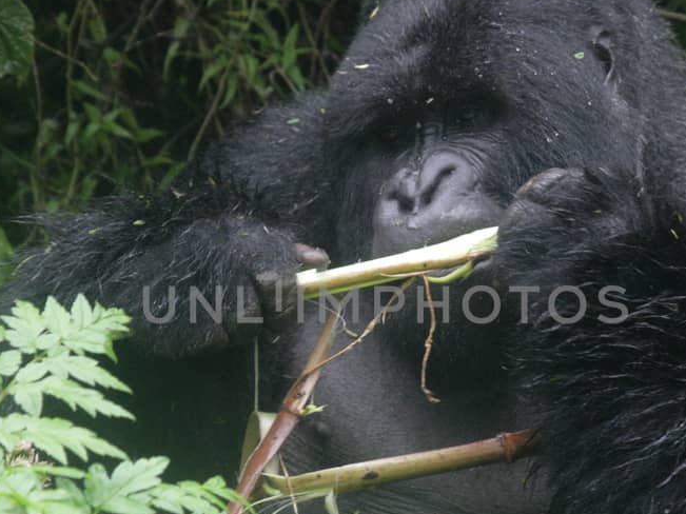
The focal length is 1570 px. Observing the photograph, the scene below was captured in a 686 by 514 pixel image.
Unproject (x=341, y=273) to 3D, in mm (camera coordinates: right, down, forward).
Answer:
(-2, 28, 2657)

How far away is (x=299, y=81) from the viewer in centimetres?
447

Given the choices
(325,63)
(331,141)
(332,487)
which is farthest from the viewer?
(325,63)

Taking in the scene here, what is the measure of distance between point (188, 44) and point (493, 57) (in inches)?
76.2

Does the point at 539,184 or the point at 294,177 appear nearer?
the point at 539,184

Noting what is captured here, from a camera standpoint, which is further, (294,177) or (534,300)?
(294,177)

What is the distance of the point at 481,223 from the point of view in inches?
108

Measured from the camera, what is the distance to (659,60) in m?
3.34

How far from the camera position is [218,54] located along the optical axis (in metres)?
4.52

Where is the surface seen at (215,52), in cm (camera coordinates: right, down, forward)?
(-36, -59, 451)

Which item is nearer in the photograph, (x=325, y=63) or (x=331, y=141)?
(x=331, y=141)

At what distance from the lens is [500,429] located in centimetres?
292

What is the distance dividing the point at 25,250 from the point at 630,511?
1.72 m

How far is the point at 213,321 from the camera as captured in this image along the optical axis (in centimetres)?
289

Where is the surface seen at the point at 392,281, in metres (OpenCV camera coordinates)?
(0.09, 0.04, 2.70)

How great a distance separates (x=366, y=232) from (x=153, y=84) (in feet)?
6.37

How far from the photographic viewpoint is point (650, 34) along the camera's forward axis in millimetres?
3368

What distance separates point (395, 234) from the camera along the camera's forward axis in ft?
8.87

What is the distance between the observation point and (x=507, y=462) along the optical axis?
2774 millimetres

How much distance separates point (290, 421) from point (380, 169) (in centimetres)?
62

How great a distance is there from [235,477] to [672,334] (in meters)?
1.04

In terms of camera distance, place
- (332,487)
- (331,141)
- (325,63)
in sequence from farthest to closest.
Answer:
(325,63) > (331,141) > (332,487)

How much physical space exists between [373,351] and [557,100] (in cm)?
60
